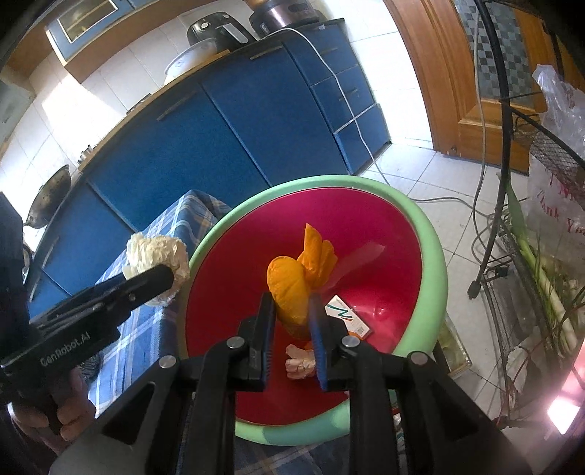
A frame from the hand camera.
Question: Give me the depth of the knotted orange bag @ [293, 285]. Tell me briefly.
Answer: Close to 11.6 centimeters.

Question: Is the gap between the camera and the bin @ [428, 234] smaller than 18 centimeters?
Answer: yes

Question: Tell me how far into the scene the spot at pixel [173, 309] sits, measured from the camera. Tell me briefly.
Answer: It's about 17.9 centimeters away.

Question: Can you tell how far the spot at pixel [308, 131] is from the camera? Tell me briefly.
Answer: Roughly 83.1 centimeters.

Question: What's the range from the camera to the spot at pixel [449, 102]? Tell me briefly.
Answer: 61.8 centimeters or so.

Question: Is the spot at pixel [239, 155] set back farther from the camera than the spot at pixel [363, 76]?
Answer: no

